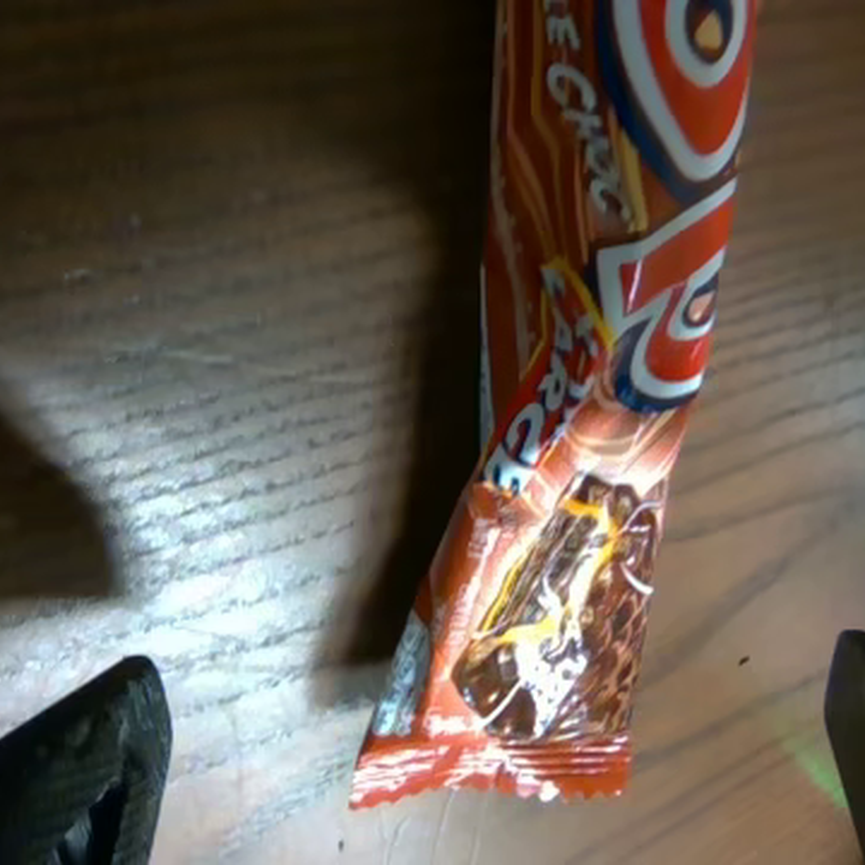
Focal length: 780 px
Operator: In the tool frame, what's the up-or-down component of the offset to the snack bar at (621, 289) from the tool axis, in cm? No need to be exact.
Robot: up 5
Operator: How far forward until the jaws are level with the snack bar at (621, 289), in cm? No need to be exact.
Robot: 2
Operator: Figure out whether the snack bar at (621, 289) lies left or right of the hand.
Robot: right
